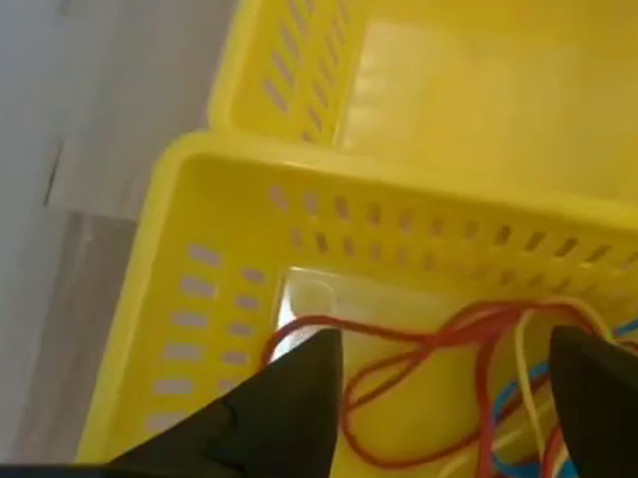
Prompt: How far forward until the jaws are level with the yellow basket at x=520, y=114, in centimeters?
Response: approximately 7.8 cm

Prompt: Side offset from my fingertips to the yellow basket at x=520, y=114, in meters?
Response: right 0.026 m

